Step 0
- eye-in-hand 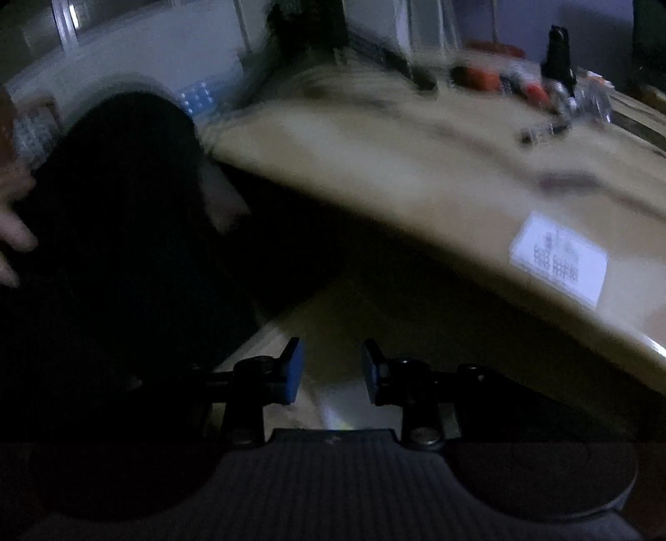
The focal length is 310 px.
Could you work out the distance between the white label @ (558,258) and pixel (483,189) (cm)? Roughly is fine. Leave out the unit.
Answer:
6
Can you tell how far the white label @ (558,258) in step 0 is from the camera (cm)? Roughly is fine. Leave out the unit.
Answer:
11
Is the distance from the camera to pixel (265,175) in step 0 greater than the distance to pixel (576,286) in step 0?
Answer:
Yes
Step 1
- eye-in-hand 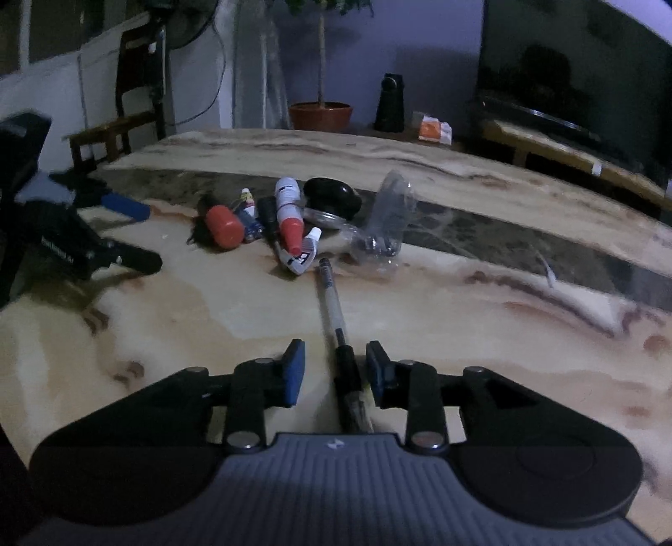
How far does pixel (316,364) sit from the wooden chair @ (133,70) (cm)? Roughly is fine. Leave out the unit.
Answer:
181
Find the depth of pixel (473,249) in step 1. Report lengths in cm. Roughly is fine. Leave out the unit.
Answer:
27
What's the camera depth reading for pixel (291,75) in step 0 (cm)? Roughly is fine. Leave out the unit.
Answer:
27
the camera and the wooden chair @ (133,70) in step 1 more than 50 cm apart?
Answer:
Yes
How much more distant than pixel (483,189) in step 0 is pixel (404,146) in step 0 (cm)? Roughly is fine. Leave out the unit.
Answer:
5
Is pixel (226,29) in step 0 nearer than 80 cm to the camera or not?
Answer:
No
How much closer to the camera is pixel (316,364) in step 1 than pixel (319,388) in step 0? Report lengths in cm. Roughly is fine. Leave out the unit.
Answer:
19
